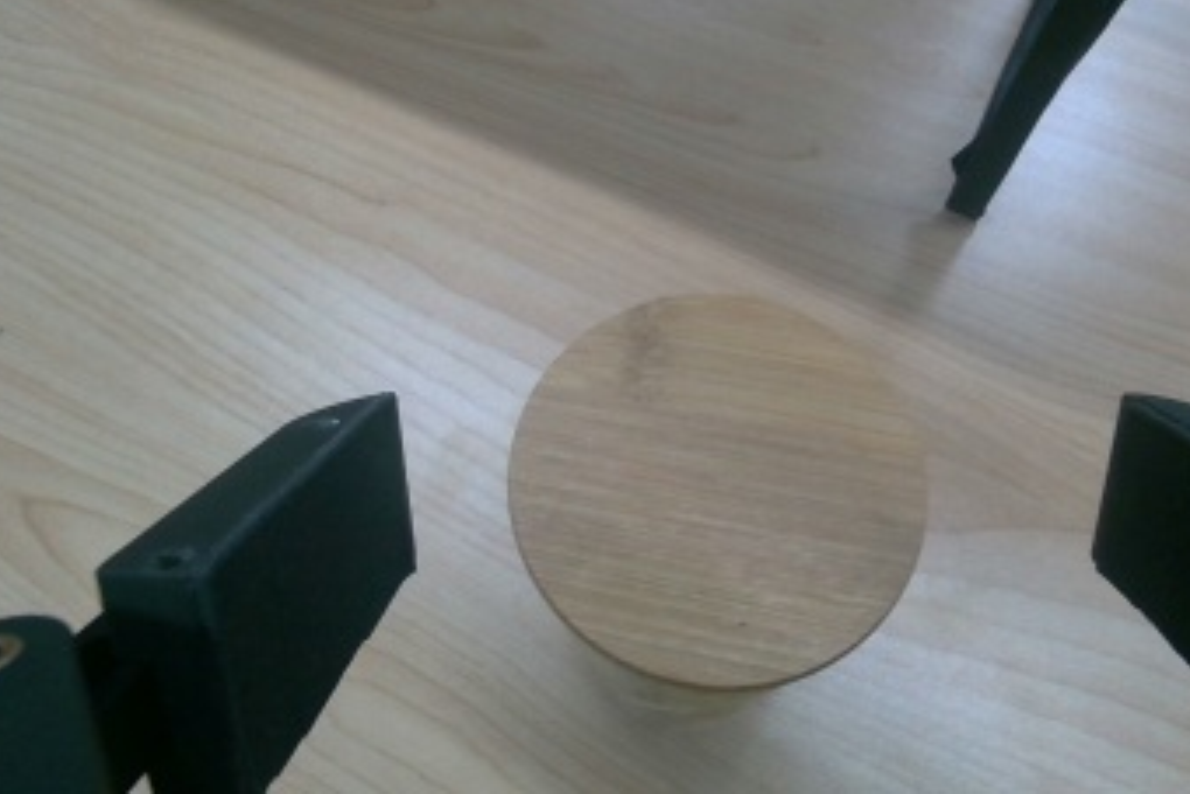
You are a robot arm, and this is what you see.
Find the distance between the round wooden lid and the camera. Give it in m. Number only.
0.119
Does the round wooden lid surpass 0.05 metres in width? (Y/N)
Y.
